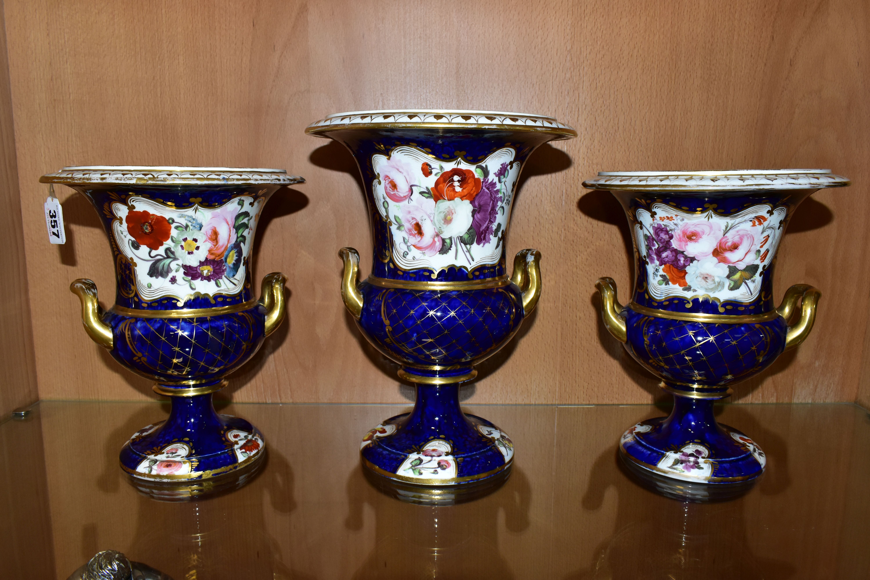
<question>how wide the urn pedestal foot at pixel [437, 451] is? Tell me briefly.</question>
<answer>Approximately 12 cm.</answer>
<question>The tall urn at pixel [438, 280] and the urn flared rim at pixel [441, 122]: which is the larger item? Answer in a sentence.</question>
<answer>It'd be the tall urn.</answer>
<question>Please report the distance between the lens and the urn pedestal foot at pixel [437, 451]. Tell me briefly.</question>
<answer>Roughly 67 cm.</answer>
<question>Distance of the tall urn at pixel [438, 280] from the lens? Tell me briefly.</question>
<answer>Roughly 64 cm.</answer>
